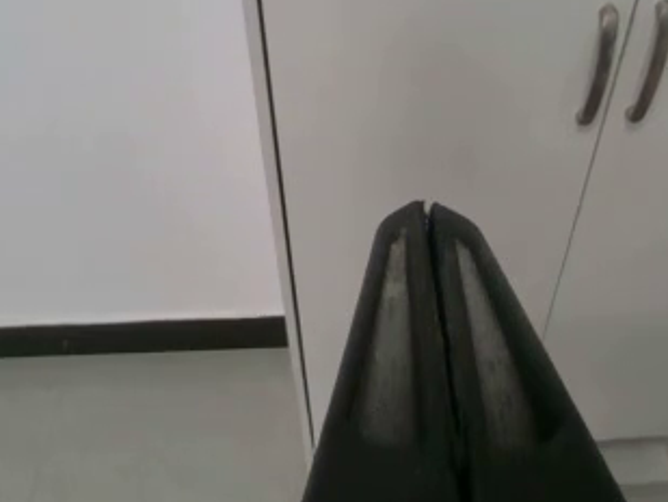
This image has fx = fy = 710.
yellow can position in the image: can't see any yellow can
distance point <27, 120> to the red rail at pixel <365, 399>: no red rail in this image
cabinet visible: Y
